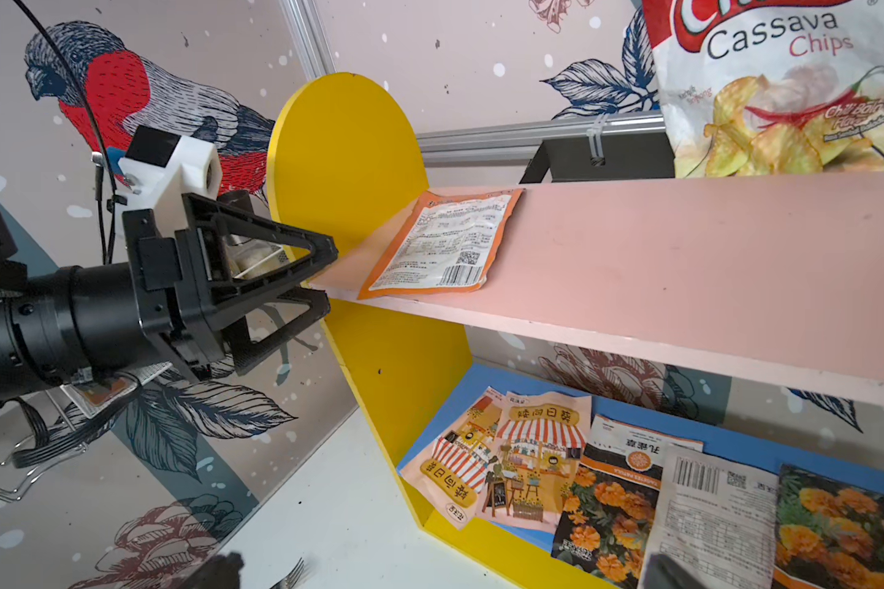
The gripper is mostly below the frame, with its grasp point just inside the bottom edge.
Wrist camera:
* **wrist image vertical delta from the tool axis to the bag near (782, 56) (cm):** 12.6 up
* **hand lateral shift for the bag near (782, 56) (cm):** 25.5 to the right
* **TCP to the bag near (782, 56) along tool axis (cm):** 30.0
